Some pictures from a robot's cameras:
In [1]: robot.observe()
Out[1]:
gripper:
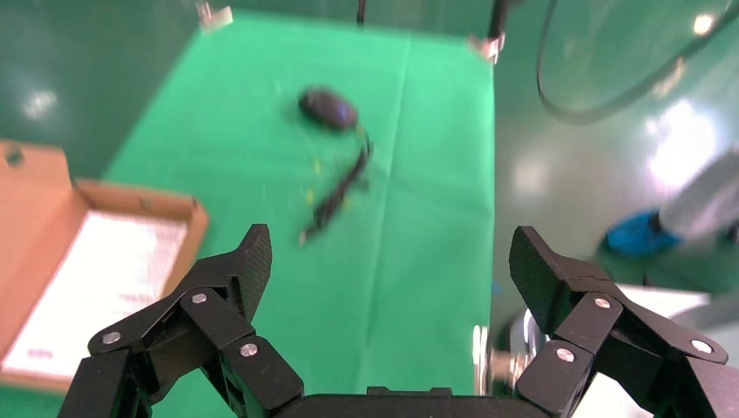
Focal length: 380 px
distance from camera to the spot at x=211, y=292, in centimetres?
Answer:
10.8 centimeters
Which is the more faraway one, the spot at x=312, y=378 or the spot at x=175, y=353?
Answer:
the spot at x=312, y=378
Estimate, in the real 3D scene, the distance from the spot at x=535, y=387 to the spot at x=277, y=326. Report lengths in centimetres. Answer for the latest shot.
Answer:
42.8 centimeters
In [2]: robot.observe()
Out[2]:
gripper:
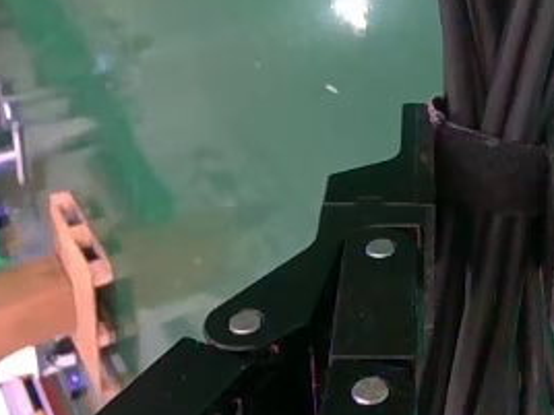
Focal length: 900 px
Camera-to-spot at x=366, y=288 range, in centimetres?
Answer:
11.5 centimeters
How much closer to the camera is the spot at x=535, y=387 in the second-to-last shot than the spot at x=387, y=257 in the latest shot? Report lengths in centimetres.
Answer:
4.3 centimeters
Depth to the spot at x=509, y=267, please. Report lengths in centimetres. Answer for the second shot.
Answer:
14.9 centimeters
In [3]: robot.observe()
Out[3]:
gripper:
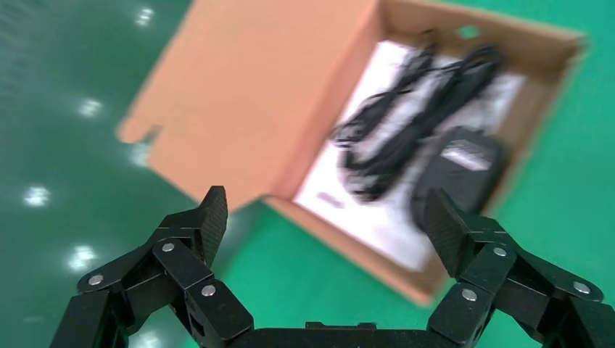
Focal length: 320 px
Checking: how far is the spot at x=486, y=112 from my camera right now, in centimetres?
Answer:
29.8 centimeters
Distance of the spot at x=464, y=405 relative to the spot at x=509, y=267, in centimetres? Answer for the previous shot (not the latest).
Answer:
2.5 centimeters
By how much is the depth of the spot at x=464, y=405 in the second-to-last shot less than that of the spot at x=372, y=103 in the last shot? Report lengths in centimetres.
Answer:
19.8 centimeters
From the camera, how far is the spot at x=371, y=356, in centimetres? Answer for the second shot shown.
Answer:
10.2 centimeters
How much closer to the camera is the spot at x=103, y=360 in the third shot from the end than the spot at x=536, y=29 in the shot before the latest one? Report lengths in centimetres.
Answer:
5.2 centimeters
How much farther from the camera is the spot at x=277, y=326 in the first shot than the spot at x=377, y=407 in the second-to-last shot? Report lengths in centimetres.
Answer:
37.1 centimeters
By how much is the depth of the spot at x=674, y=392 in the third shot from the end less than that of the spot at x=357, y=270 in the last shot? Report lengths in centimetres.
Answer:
22.7 centimeters
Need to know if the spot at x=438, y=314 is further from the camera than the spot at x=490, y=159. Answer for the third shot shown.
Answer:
no
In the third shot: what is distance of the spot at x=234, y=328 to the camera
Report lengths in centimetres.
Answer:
7.5 centimeters
